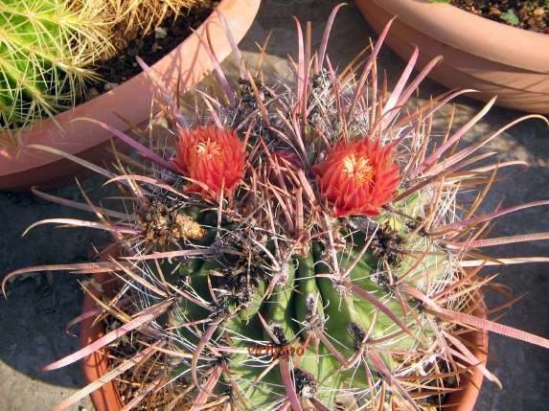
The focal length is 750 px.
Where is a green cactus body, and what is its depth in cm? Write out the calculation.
Position in the image: (308, 308)
Endpoints: (178, 334), (446, 274)
Apparent size = √((446 - 178)² + (334 - 274)²) = 275 px
True size ≈ 16.1 cm
Distance from the camera = focal length × true size / apparent size = 750 × 16.1 / 275 = 43.9 cm
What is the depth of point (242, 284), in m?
0.427
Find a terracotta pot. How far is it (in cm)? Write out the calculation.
Position in the image: (115, 402)
Endpoints: (80, 345), (483, 376)
Apparent size = √((483 - 80)² + (376 - 345)²) = 404 px
True size ≈ 28.8 cm
Distance from the camera = focal length × true size / apparent size = 750 × 28.8 / 404 = 53.5 cm
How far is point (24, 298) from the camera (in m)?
0.703
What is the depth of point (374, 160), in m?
0.420
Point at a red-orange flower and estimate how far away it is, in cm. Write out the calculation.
Position in the image: (358, 176)
Endpoints: (321, 193), (394, 162)
Apparent size = √((394 - 321)² + (193 - 162)²) = 79 px
True size ≈ 4.4 cm
Distance from the camera = focal length × true size / apparent size = 750 × 4.4 / 79 = 41.8 cm
